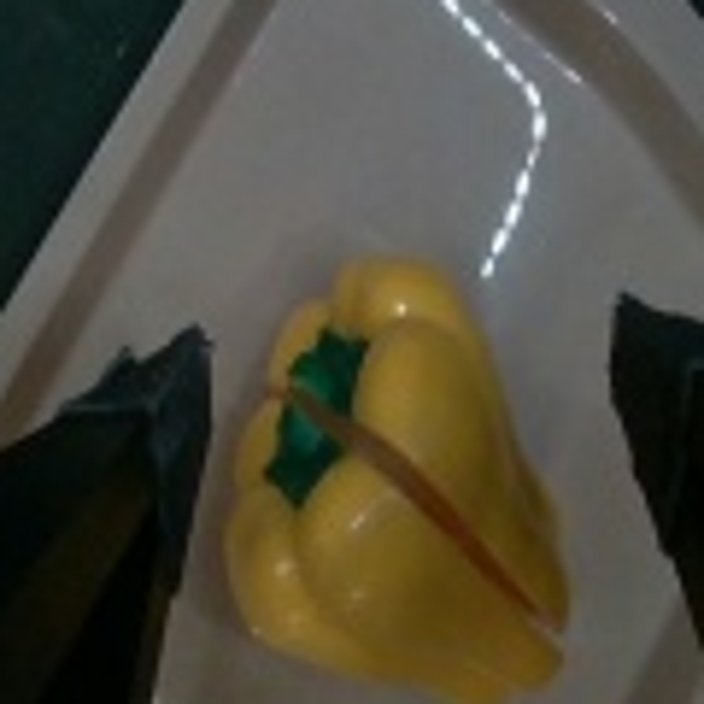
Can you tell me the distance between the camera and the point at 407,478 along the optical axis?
6.26 inches

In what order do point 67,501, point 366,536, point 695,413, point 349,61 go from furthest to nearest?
1. point 349,61
2. point 366,536
3. point 695,413
4. point 67,501

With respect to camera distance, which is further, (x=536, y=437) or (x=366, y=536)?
(x=536, y=437)

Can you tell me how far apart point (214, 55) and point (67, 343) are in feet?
0.173

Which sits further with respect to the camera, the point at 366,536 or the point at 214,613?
the point at 214,613

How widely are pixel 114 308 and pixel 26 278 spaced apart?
0.063 ft

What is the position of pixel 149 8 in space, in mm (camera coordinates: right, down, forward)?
(-42, -53, 187)

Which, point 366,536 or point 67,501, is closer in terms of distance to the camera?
point 67,501

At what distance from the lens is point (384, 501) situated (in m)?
0.162

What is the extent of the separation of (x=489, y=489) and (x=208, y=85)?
0.082 meters

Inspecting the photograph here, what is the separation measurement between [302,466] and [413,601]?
1.07 inches

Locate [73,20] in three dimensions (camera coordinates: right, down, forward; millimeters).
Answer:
(-57, -51, 185)

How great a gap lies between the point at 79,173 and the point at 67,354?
0.028 metres

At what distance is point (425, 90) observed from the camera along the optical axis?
19.7 centimetres

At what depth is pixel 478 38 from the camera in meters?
0.198

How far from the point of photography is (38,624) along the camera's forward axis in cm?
8.5

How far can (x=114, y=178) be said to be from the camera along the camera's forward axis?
17.9 centimetres

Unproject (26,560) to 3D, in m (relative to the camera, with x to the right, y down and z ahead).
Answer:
(-0.030, 0.014, 0.086)

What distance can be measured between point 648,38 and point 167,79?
10.3cm

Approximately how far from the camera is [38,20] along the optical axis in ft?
0.603

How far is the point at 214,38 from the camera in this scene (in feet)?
0.593

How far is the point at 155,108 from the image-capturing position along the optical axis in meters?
0.179

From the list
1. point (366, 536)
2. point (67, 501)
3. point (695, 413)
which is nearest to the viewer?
point (67, 501)
